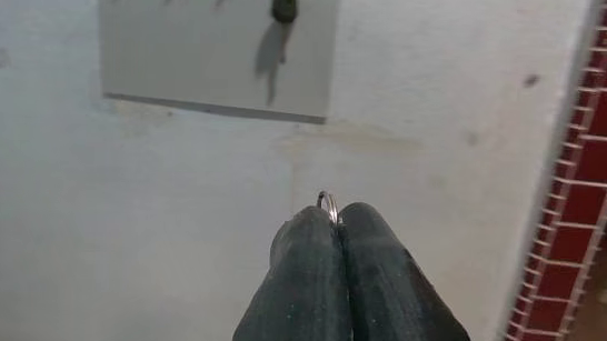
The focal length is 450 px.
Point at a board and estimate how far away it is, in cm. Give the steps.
Location: (216, 37)
Opposite edges: (99, 30), (335, 30)
Span in pixels = 335 - 99 = 236 px
Real span: about 28.3 cm
Distance = focal length * real span / span in pixels = 450 * 28.3 / 236 = 54.0 cm
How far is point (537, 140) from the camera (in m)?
0.53
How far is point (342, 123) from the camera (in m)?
0.55
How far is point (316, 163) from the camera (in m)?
0.57
